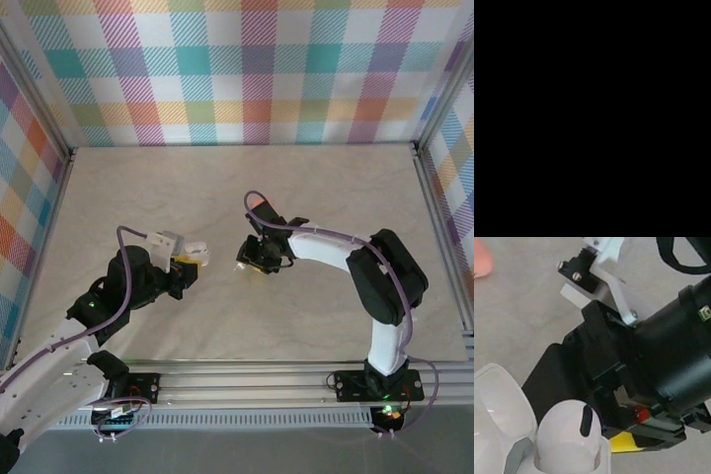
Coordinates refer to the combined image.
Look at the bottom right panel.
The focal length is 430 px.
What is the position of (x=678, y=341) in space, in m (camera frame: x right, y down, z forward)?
(0.043, -0.006, 0.224)

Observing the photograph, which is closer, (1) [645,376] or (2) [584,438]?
(2) [584,438]

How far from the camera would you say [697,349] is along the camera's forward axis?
0.720 feet

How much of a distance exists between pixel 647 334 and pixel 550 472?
0.529ft

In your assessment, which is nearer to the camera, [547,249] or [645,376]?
[645,376]

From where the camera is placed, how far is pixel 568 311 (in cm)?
43.6

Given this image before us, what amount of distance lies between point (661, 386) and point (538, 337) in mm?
190

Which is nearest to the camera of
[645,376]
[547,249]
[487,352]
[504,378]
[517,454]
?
[517,454]

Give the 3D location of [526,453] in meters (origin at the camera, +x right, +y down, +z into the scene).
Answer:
(-0.014, 0.021, 0.090)

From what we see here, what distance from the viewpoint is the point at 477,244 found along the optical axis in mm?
415

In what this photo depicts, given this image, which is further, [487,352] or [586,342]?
[487,352]

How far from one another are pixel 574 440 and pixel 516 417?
20 millimetres

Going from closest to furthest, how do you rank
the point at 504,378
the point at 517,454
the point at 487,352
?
the point at 517,454 → the point at 504,378 → the point at 487,352

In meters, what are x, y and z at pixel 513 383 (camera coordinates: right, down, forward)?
(-0.020, 0.007, 0.109)

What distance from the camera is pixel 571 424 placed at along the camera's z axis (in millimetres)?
92

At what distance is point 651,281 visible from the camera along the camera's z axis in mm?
533

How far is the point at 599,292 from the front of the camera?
27.9 centimetres

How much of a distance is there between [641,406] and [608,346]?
34mm

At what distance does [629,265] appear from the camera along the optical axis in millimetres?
536

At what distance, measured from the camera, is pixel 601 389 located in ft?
0.75

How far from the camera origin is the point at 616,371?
216 mm

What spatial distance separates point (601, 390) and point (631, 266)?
33.5 centimetres

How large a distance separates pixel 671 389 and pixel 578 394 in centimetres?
4.9
